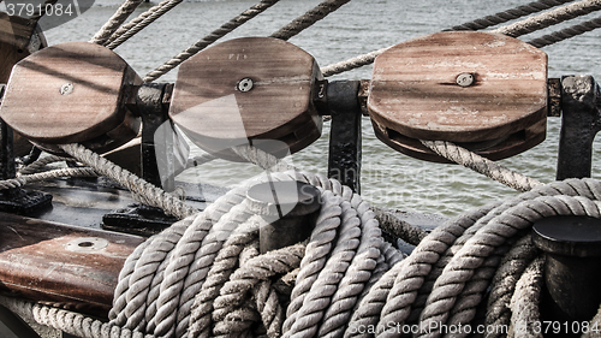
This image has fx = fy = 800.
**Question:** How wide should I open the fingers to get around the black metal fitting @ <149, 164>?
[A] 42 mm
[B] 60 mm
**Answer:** [A] 42 mm

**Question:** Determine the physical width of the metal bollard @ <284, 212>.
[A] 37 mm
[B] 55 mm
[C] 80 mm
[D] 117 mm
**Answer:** [C] 80 mm

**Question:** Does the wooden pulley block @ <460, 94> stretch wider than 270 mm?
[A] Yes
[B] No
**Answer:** [B] No

